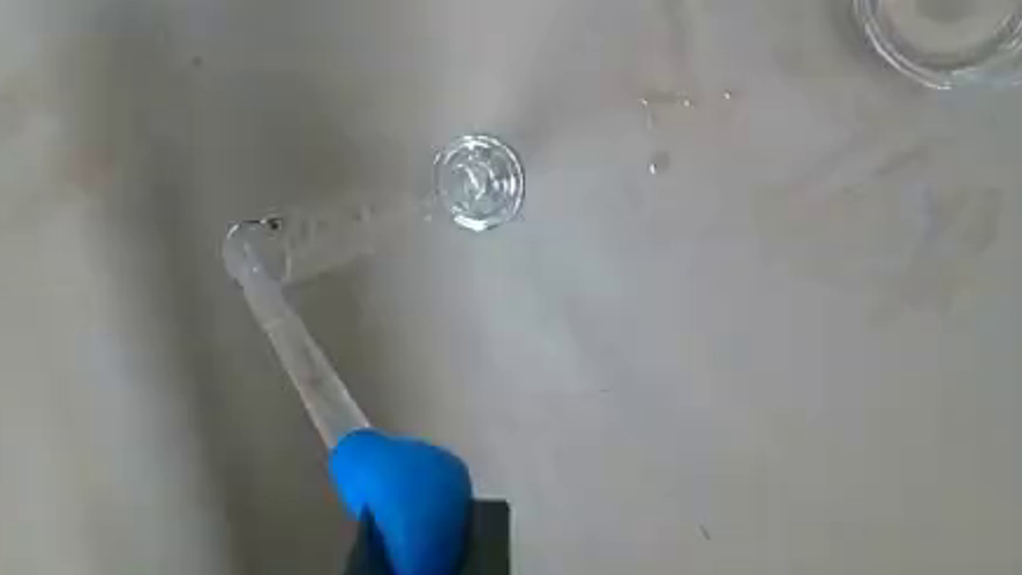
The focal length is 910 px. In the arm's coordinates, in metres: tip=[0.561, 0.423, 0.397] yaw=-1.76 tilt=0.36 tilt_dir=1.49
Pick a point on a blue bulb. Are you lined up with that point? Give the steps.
Blue bulb: at (399, 498)
Spot straight below the gripper: (718, 218)
Error right in the picture: about 0.001 m
Error up in the picture: about 0.016 m (measured in the arm's xy plane; from this camera angle, the point appears below the landing spot)
Picture right, in the arm's axes = (cos(yaw), sin(yaw)) = (cos(-1.76), sin(-1.76)) = (-0.188, -0.982)
Picture up, in the arm's axes = (-sin(yaw), cos(yaw)) = (0.982, -0.188)
Move = error right * picture right + error up * picture up = 0.001 * (-0.188, -0.982) + 0.016 * (0.982, -0.188) = (0.016, -0.004) m
Goal = tip + move = (0.561, 0.423) + (0.016, -0.004) = (0.577, 0.419) m
Length of the move = sqrt(0.016^2 + (-0.004)^2) = 0.016 m
Lined up (within 0.02 m)? 0.016 < 0.02, so yes
